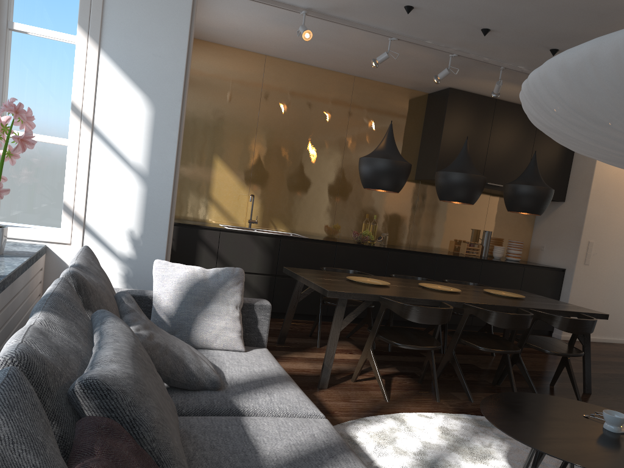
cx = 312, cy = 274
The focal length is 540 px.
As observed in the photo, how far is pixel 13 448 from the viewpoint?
70 centimetres

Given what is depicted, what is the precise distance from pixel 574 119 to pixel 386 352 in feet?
12.2

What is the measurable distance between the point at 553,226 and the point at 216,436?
651 centimetres

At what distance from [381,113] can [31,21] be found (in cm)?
1737

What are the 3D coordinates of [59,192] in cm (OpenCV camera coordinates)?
(-894, -291, 1907)

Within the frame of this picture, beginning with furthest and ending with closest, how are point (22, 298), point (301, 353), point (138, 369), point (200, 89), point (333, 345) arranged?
point (200, 89) → point (301, 353) → point (333, 345) → point (22, 298) → point (138, 369)

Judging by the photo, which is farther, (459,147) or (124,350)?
(459,147)

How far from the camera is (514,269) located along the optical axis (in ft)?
21.6

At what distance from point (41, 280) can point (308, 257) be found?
10.4 feet

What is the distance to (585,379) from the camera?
4475 mm

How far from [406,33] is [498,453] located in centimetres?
348

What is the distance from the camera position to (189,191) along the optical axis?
5880 mm

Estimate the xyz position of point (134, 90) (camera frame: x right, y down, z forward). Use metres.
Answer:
(-0.97, -1.00, 2.94)

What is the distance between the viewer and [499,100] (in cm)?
641

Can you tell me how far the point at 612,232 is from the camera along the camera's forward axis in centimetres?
681

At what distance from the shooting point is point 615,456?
194cm

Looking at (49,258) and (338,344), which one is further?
(338,344)

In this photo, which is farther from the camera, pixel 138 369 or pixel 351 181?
pixel 351 181

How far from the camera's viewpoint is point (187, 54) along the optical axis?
3.13m

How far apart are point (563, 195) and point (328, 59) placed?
352 cm

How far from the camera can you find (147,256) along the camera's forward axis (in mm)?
3103

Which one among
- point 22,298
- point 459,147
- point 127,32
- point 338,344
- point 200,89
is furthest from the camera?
point 459,147

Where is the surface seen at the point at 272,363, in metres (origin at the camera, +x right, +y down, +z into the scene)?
(-0.20, 0.44, 2.66)
